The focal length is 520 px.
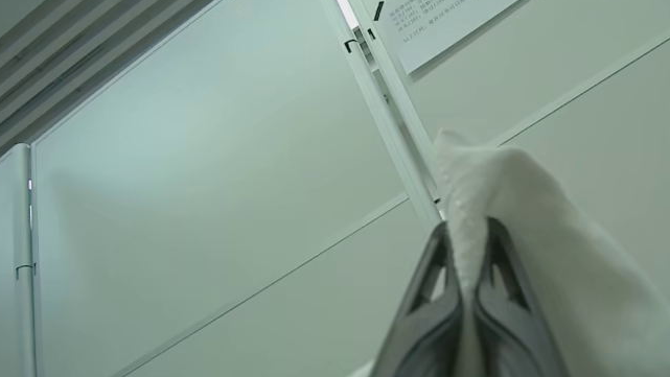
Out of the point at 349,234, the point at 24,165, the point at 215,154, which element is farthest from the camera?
the point at 24,165

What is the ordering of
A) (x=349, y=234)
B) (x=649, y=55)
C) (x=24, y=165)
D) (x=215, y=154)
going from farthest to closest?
(x=24, y=165) > (x=215, y=154) > (x=349, y=234) > (x=649, y=55)

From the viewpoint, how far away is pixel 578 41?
27.49 inches

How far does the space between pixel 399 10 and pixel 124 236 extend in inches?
26.44

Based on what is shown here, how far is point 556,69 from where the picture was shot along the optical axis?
2.320 feet

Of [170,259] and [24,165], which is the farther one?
[24,165]

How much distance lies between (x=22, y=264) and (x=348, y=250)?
749 millimetres

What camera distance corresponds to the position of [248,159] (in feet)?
3.233

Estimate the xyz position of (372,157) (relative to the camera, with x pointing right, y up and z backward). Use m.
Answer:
(0.063, 0.051, -0.842)

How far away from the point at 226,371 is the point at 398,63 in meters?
0.572

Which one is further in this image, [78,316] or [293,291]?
[78,316]

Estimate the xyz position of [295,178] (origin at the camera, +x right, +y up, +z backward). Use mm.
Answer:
(-62, 18, -916)

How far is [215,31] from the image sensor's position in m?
1.147

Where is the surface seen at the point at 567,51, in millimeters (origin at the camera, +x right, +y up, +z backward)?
(338, 204, -705)

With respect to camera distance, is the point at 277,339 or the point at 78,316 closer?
the point at 277,339

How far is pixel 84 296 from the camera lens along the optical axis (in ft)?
3.585

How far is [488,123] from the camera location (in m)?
0.749

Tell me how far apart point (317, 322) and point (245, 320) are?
0.134 meters

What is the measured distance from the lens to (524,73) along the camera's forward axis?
736 millimetres

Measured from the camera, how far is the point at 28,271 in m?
1.186

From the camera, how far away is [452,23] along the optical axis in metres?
0.829

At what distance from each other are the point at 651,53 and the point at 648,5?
76 mm

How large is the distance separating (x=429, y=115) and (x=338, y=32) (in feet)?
0.872
